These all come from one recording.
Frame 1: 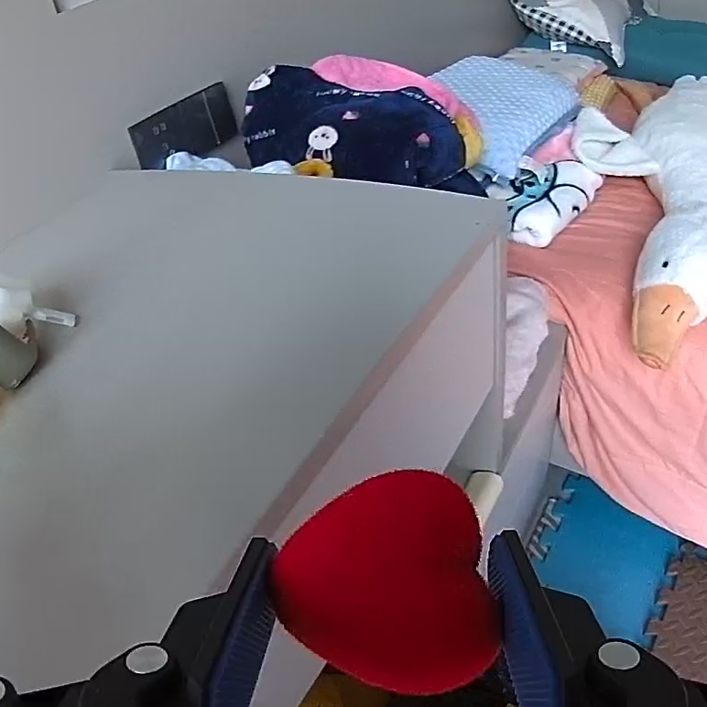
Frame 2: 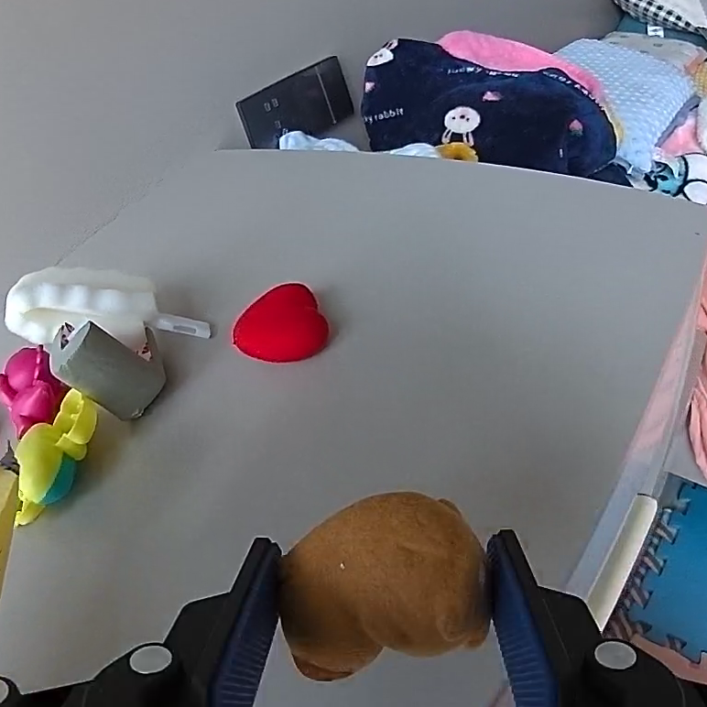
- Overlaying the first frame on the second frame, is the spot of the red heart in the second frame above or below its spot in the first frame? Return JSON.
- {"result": "above"}
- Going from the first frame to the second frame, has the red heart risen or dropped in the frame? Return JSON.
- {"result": "risen"}
